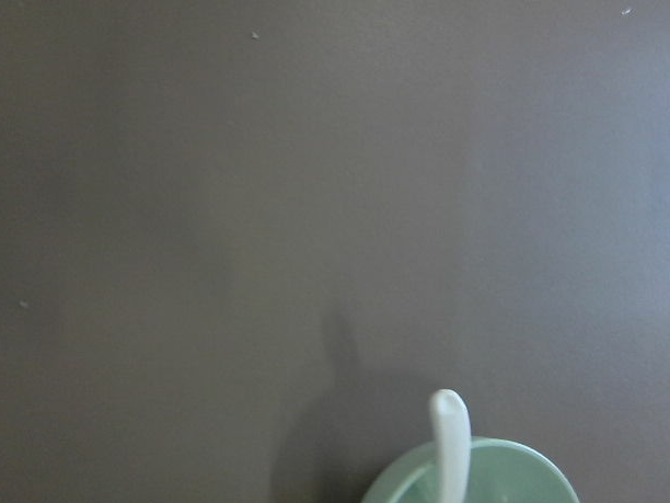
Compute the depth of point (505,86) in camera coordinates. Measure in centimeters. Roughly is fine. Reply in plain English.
About 32 centimetres from the camera.
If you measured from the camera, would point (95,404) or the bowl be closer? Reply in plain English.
Pretty sure it's point (95,404).
